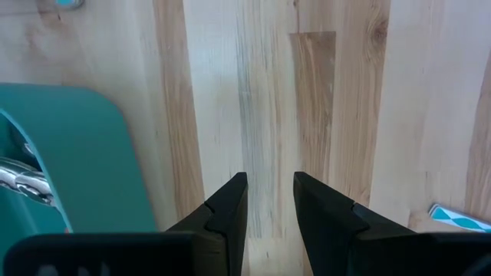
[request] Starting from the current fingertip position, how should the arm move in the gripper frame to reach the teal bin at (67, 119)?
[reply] Left 12.9 centimetres, then up 1.3 centimetres, then forward 5.9 centimetres.
